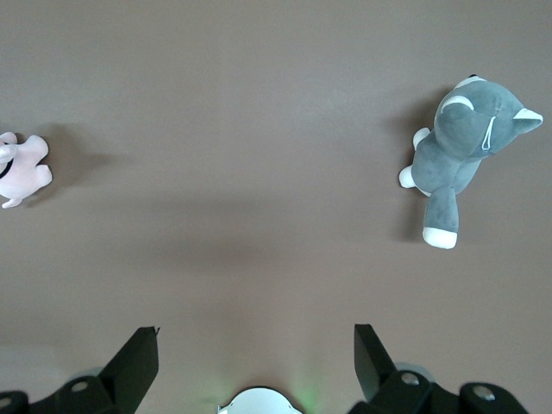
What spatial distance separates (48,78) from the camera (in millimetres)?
610

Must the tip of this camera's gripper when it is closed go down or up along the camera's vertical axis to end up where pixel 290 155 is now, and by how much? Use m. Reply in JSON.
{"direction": "up", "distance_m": 0.158}

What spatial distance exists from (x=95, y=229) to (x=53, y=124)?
21.3 cm

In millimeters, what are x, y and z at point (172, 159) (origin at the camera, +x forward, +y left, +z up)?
(633, 201, 92)

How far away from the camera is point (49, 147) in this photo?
634mm

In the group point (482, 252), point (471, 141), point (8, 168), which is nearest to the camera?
point (471, 141)

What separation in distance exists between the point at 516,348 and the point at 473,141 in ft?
1.62

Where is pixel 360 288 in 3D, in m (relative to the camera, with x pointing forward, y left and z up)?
(0.673, -0.167, -0.162)

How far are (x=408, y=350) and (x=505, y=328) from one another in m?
0.20

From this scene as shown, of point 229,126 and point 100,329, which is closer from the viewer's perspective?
point 229,126

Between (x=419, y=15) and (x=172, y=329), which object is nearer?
(x=419, y=15)

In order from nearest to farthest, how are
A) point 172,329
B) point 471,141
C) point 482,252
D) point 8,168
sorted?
point 471,141
point 8,168
point 482,252
point 172,329

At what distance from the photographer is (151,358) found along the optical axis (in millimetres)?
144

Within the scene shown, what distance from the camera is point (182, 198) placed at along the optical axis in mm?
647

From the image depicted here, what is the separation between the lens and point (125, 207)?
0.65 m

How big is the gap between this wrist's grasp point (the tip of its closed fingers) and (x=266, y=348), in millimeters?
589

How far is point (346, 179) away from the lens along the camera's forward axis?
0.63m

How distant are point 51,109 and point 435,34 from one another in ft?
2.34

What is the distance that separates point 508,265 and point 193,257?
627mm

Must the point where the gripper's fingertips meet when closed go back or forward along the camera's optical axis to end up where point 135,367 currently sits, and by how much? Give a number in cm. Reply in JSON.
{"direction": "back", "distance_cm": 3.8}

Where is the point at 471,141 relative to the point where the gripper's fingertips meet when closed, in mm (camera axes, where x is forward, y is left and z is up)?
(316, -291, 156)

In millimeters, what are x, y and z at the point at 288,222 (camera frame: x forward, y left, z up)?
(651, -20, -28)

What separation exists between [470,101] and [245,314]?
54.9cm

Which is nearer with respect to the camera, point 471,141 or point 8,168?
point 471,141

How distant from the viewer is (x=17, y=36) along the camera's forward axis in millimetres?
597

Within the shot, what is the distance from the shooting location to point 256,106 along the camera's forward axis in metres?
0.61

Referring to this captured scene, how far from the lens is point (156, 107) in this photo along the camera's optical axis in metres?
0.61
